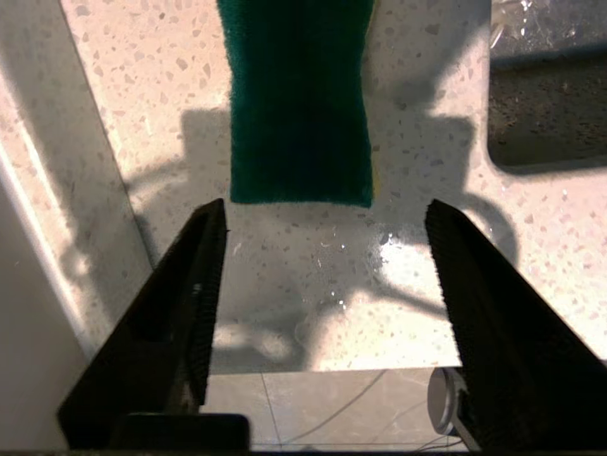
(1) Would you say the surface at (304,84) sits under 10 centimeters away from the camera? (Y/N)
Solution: N.
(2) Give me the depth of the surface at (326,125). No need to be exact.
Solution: Maybe 15 centimeters.
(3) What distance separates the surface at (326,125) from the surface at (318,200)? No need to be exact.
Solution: Just about 3 centimeters.
